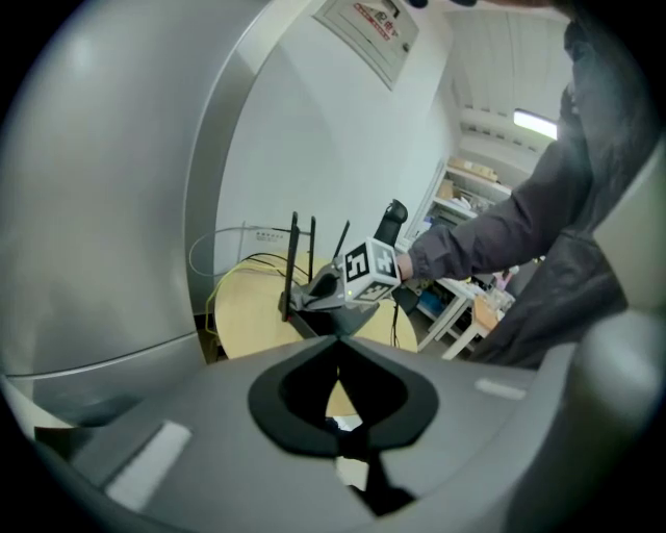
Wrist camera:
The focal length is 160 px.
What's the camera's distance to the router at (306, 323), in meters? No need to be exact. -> 0.30
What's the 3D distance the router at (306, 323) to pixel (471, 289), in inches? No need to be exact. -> 59
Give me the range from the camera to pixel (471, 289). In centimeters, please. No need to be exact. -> 112
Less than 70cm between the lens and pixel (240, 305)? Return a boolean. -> true
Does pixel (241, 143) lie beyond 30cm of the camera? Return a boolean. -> true
